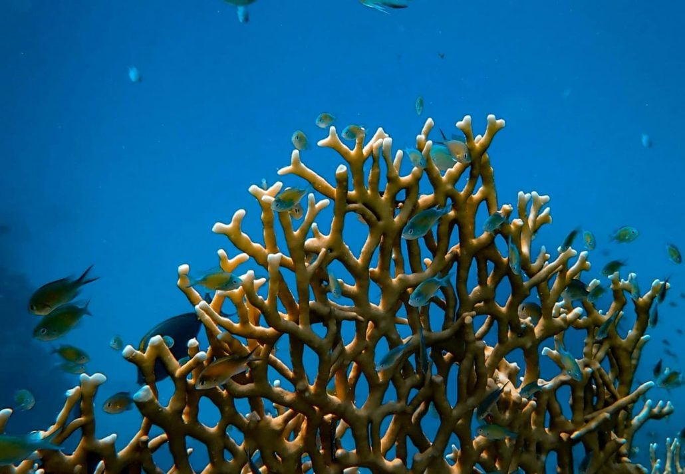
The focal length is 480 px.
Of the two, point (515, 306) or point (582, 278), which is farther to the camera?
point (582, 278)

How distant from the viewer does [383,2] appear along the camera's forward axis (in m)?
4.01

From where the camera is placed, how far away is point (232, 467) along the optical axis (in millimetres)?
2734

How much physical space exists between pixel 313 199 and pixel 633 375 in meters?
2.90

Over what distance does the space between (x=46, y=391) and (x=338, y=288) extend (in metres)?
26.1

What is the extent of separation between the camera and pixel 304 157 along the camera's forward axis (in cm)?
6269

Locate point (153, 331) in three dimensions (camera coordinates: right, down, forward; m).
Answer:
(-1.22, 0.61, 3.06)

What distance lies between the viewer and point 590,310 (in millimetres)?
3688

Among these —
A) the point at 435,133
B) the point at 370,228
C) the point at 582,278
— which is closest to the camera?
the point at 370,228

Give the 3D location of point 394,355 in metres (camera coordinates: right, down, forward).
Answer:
(0.32, 0.73, 2.90)

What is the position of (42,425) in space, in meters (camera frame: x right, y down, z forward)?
(-13.93, 8.76, 22.05)

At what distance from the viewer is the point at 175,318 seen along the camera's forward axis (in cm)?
302

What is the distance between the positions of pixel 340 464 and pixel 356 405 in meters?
0.40

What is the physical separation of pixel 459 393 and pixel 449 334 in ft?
1.39

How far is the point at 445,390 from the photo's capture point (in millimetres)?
3086

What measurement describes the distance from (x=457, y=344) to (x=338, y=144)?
1.58 metres

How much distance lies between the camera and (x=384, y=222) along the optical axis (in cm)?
306

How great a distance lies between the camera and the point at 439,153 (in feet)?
11.9

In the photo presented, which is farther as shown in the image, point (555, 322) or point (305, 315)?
point (555, 322)

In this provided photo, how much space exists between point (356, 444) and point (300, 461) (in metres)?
0.36

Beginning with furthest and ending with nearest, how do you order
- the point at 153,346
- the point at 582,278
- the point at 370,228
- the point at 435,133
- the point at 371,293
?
the point at 371,293, the point at 435,133, the point at 582,278, the point at 370,228, the point at 153,346

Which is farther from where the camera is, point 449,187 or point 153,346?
point 449,187

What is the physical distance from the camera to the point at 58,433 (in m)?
2.52
